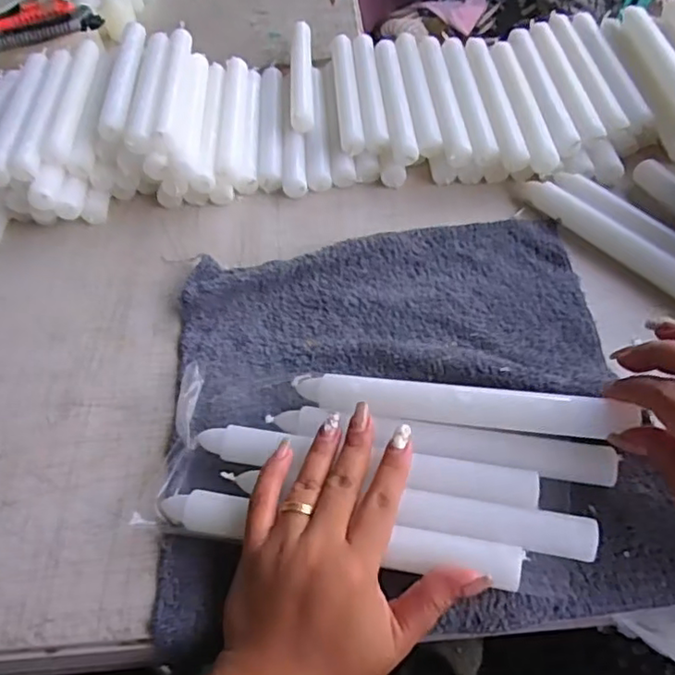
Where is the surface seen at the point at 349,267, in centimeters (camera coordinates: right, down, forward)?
(1.0, -5.5, 48.2)

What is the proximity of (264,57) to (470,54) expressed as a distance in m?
0.251

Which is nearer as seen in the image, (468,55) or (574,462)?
(574,462)

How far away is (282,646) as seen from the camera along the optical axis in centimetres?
29.0

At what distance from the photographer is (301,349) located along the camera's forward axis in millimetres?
434

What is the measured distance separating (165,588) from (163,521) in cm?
3.8

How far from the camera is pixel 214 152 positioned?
54.6cm

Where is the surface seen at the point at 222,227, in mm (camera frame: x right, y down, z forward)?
(-102, -97, 543)

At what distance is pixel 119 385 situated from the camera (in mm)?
441

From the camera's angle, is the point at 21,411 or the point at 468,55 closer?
the point at 21,411

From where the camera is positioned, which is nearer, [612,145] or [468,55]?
[612,145]

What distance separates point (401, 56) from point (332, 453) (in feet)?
1.483

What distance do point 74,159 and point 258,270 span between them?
20.5 cm

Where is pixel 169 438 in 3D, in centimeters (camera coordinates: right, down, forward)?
(-11.0, 6.7, 40.5)

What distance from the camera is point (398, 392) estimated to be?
0.367 m

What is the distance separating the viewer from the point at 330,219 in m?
0.534

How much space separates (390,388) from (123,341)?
0.219 m

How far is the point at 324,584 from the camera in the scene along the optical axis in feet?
0.954

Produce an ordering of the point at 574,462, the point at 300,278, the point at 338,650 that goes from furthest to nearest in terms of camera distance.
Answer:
1. the point at 300,278
2. the point at 574,462
3. the point at 338,650

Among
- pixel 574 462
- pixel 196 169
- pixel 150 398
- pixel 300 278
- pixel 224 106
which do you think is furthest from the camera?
pixel 224 106

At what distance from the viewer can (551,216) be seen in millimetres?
500

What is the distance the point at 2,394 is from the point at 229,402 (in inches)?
6.84

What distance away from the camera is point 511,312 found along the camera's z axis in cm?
44.1
